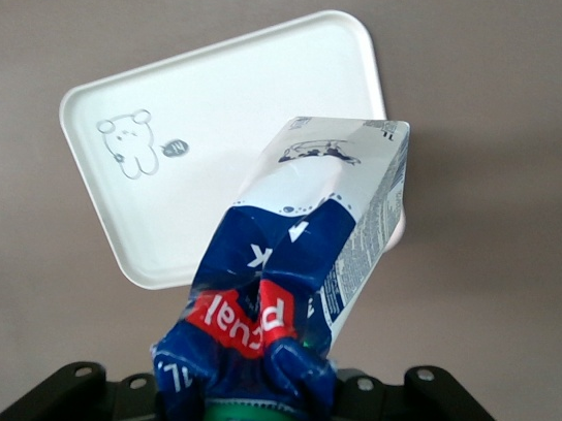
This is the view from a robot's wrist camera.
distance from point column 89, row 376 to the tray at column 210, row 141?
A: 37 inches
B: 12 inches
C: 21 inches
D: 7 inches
B
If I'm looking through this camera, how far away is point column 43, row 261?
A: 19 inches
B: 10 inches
A
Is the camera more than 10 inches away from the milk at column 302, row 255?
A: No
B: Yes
A
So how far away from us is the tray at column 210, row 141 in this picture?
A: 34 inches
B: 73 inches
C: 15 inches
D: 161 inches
C
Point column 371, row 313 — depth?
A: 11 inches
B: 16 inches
B
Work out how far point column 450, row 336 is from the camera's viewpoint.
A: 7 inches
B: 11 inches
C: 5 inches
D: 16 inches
D
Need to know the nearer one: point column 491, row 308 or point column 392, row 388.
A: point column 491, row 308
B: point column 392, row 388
B
